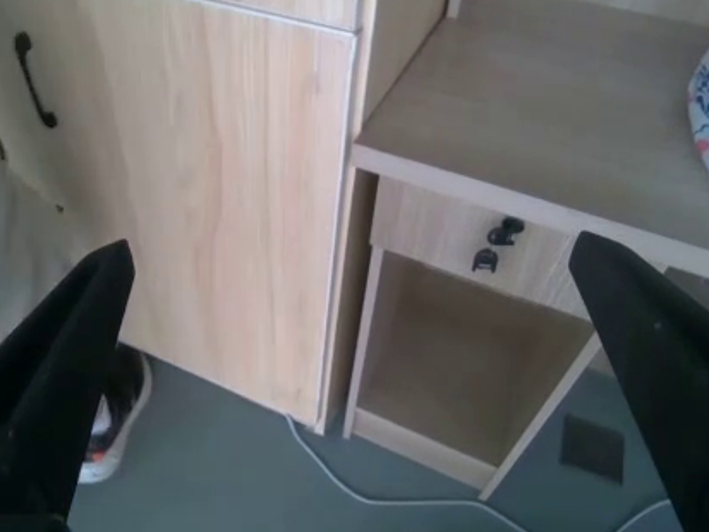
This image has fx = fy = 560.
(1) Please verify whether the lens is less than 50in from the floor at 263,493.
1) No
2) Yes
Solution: 2
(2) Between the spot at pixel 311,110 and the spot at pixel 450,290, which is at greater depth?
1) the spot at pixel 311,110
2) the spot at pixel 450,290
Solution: 2
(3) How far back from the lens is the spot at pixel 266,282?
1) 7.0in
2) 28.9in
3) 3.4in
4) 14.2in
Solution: 2
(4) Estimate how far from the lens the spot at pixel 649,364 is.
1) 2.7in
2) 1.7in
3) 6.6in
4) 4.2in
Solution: 4
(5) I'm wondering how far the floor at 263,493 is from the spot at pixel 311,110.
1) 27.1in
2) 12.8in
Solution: 1
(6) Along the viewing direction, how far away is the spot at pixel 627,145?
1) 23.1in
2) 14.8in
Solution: 1
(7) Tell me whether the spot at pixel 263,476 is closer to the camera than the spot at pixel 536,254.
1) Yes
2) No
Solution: 2
